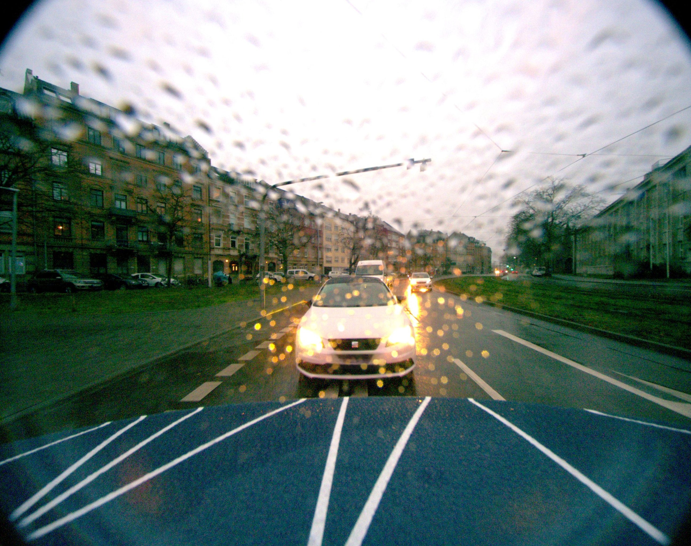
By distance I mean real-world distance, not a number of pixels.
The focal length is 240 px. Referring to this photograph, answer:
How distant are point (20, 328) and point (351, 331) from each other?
10.2 meters

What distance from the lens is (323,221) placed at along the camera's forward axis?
58578 mm

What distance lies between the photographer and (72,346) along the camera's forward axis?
5371 millimetres

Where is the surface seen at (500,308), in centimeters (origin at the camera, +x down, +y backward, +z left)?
(125, -915, -579)

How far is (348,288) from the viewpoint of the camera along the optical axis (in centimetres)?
489

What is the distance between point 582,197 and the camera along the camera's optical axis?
1462 inches

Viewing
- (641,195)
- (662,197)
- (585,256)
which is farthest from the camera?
(585,256)

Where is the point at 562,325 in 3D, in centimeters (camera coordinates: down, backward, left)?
(130, -627, -557)

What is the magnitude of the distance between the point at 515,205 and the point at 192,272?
5316cm

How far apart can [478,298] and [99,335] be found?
14.3 m

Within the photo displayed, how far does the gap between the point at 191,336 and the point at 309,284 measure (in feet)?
69.8

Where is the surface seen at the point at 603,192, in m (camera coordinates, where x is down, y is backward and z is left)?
(-13.09, -38.35, -40.49)

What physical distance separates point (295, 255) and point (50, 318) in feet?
141

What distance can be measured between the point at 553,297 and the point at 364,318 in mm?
13368

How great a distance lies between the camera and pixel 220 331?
718 cm

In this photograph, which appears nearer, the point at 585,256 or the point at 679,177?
the point at 679,177

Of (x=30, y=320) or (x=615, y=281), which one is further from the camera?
(x=615, y=281)

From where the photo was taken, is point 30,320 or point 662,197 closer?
point 30,320

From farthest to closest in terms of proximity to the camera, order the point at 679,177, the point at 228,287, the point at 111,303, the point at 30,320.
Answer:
the point at 679,177, the point at 228,287, the point at 111,303, the point at 30,320

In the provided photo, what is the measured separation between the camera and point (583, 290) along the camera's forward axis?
15888 millimetres

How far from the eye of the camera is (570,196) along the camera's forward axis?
38.4 metres

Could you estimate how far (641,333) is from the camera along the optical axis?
18.1 feet

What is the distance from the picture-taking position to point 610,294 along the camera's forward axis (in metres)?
13.7
